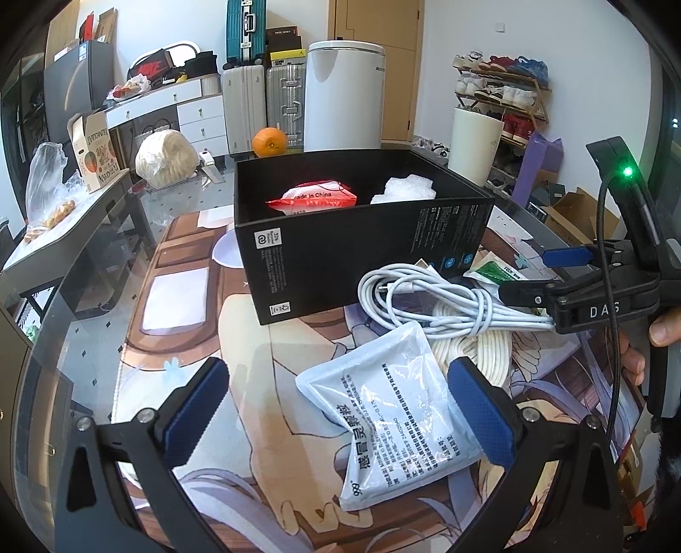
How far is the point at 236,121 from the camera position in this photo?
1.48 metres

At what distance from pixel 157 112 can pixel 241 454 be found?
2.25 metres

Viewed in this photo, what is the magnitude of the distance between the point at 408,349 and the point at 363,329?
0.152ft

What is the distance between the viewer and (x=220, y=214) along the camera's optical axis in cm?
27.2

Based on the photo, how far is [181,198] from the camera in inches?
12.51

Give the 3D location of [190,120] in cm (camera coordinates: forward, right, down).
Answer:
(135.7, -105.0, -114.6)

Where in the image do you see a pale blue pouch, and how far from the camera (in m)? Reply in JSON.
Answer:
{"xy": [396, 421], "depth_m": 0.105}

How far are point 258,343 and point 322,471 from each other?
0.09m

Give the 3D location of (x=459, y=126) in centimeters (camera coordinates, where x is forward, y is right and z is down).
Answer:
(31.7, 18.3, -24.0)

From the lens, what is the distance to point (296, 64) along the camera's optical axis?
134.8 centimetres

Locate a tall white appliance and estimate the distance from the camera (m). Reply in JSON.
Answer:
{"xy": [345, 94], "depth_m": 0.333}

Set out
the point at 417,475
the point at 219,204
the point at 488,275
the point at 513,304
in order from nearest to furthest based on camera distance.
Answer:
1. the point at 417,475
2. the point at 513,304
3. the point at 488,275
4. the point at 219,204

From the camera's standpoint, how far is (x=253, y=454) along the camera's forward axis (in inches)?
4.10

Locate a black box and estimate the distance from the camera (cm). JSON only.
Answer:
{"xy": [362, 238], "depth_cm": 14.5}

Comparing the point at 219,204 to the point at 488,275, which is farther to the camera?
the point at 219,204

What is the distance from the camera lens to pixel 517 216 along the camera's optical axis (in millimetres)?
323

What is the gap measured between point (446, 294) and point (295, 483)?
12.6cm

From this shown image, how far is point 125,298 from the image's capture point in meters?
0.17

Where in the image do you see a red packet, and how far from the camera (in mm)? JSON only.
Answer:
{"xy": [315, 198], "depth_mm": 183}

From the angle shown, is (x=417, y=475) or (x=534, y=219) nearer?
(x=417, y=475)

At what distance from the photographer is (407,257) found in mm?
168
